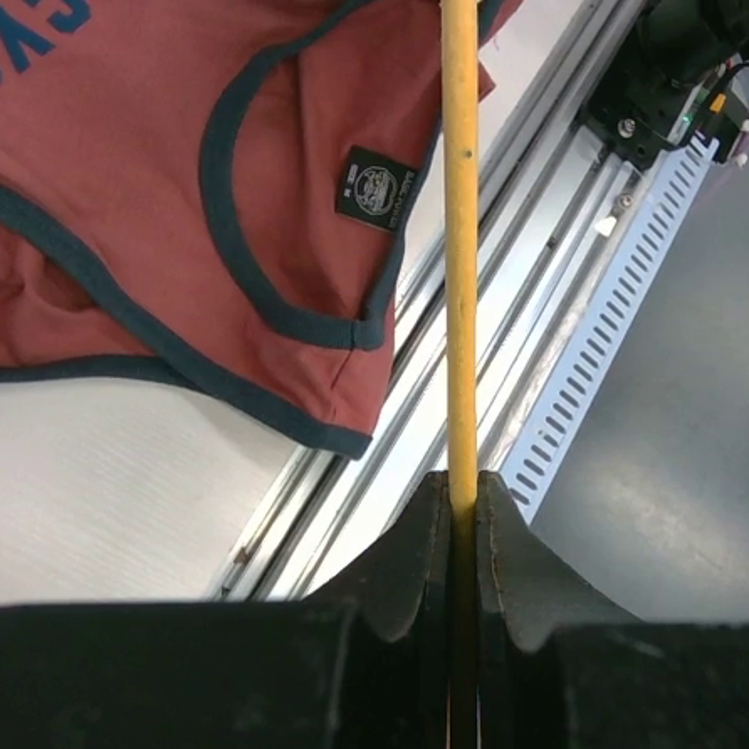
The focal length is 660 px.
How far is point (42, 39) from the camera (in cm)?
29.3
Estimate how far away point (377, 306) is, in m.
0.345
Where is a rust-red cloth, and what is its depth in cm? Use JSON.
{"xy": [165, 187], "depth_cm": 33.0}
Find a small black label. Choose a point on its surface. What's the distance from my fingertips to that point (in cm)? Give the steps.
Where the fingertips would meet: at (462, 487), depth ≈ 14.9 cm
Small black label: at (377, 187), depth ≈ 36.3 cm
Ahead = object depth - fingertip depth = 36.3 - 14.9 = 21.4 cm
Right of the fingertips ≈ -4.6 cm
Down from the fingertips ≈ -13.8 cm
Straight-line distance = √(ahead² + right² + down²) = √(21.4² + (-4.6)² + (-13.8)²) = 25.9 cm
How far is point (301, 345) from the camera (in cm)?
32.7
